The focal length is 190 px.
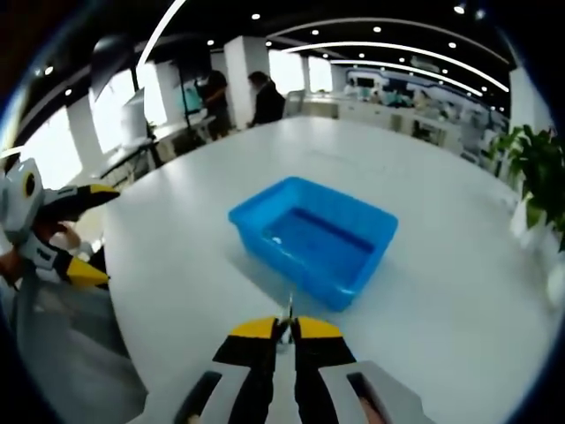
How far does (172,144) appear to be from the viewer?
2.08 meters

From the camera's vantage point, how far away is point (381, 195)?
322mm

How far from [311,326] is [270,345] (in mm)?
28

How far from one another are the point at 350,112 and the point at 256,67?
7.179ft

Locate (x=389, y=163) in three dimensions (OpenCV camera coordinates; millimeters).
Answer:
(287, -167, 436)

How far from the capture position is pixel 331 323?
0.538 feet

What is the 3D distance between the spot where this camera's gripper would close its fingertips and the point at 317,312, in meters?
0.06

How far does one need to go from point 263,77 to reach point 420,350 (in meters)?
1.97

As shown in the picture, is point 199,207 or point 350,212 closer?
point 350,212

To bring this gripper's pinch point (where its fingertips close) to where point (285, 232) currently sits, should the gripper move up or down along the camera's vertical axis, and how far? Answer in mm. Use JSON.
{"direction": "up", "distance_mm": 51}

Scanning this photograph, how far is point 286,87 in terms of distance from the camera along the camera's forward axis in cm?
400.0

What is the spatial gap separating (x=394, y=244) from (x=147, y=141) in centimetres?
81.3

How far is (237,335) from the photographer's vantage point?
0.249 feet

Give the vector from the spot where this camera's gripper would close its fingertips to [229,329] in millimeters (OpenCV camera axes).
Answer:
(-61, 45, 39)

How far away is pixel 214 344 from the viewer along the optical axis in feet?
0.49

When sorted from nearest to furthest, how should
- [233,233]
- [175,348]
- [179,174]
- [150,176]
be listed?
[175,348]
[233,233]
[179,174]
[150,176]

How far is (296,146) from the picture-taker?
56.4 cm

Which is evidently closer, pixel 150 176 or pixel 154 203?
pixel 154 203

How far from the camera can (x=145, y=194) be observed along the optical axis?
0.43 metres

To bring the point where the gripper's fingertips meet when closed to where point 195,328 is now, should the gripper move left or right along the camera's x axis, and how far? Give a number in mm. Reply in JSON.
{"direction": "left", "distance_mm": 100}

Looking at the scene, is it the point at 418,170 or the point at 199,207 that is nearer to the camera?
the point at 199,207

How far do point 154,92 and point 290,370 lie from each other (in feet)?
14.66

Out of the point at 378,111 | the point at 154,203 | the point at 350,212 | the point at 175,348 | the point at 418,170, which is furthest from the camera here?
the point at 378,111

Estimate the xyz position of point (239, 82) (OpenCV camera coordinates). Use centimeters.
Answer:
(-89.4, -282.1, 285.1)

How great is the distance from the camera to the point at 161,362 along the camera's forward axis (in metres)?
0.13

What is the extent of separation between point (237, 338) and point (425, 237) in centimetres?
29.4

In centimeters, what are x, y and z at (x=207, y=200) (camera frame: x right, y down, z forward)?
(-15.4, -4.8, 35.2)
